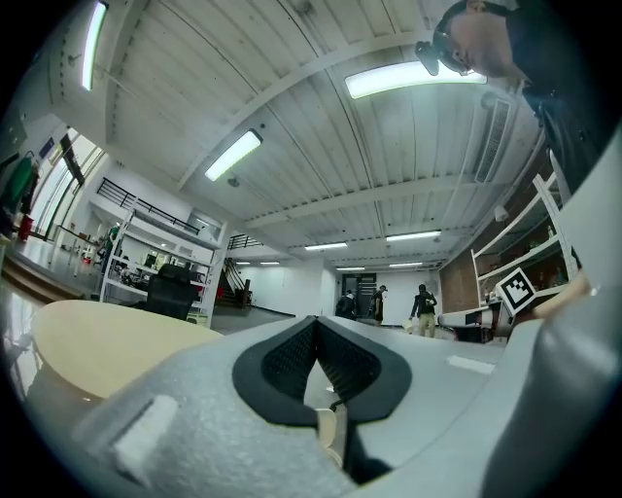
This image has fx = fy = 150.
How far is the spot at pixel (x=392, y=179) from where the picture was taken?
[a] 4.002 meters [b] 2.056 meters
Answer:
[b]
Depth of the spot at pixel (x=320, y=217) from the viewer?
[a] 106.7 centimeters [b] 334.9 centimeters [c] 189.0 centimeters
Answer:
[b]
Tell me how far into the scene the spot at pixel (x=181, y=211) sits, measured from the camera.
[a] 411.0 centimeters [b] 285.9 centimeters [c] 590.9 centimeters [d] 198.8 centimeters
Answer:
[c]
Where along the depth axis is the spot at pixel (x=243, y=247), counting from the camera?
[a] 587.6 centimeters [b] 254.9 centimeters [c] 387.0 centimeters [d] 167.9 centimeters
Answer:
[a]
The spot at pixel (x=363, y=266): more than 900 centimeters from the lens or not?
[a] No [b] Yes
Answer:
[a]
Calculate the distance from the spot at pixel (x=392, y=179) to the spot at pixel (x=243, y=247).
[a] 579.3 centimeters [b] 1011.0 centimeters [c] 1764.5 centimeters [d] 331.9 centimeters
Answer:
[a]
